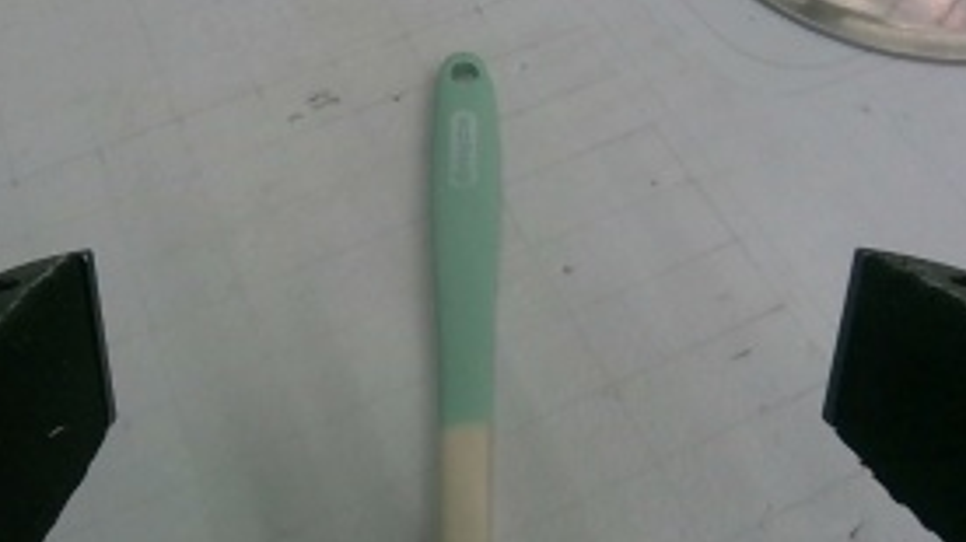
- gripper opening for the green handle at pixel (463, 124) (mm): 16
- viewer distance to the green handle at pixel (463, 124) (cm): 20.6
